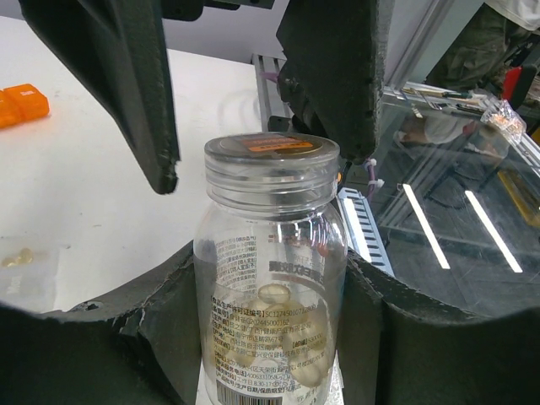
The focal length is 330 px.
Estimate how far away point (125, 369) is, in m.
0.062
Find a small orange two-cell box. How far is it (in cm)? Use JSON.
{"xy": [23, 103], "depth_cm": 34.9}
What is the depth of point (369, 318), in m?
0.083
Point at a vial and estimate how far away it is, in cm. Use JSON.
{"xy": [271, 246], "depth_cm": 9.3}
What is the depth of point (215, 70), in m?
0.541
